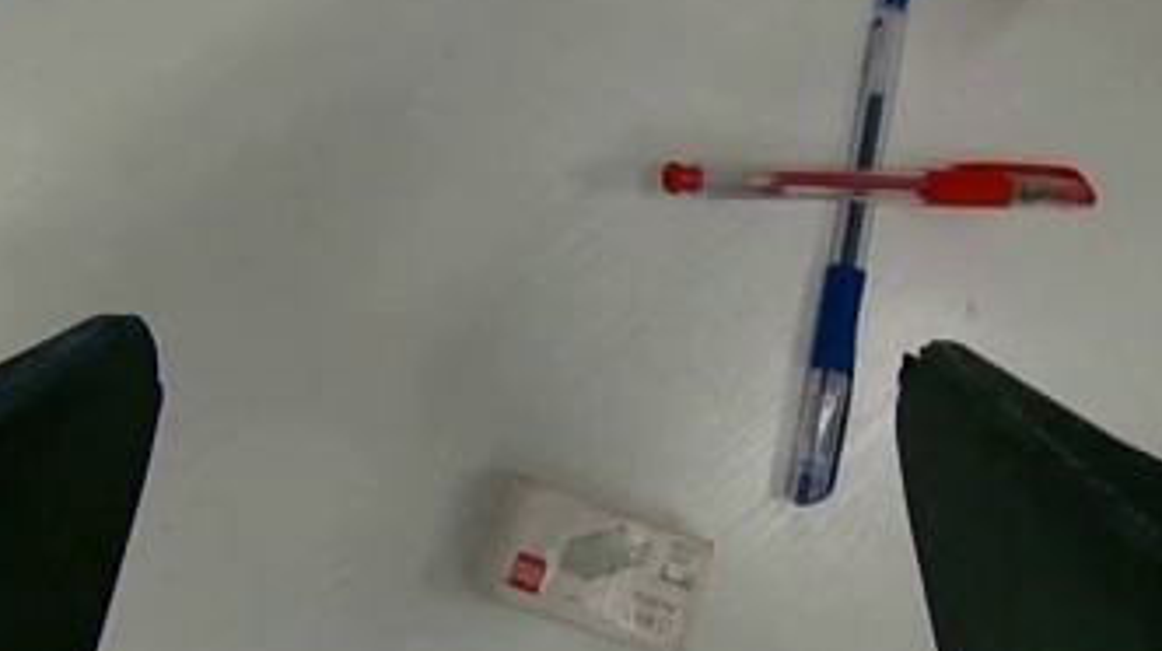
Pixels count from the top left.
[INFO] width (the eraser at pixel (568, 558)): 2.9 centimetres
